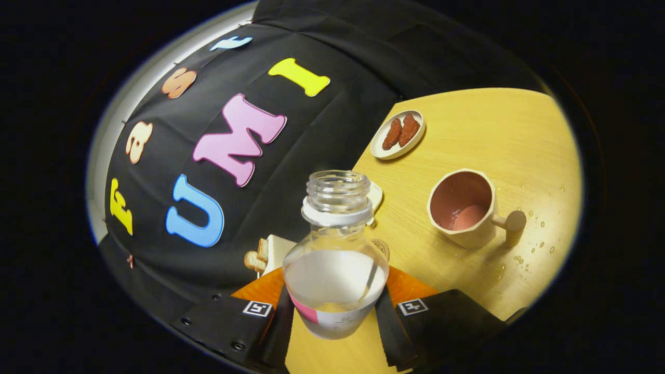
<question>Locate the bottle and estimate the distance from the camera (mm).</question>
<answer><335, 259>, 85mm</answer>
<question>cup visible?</question>
<answer>Yes</answer>
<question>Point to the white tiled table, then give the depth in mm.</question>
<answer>I don't see the white tiled table anywhere in the frame.</answer>
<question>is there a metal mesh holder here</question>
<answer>No</answer>
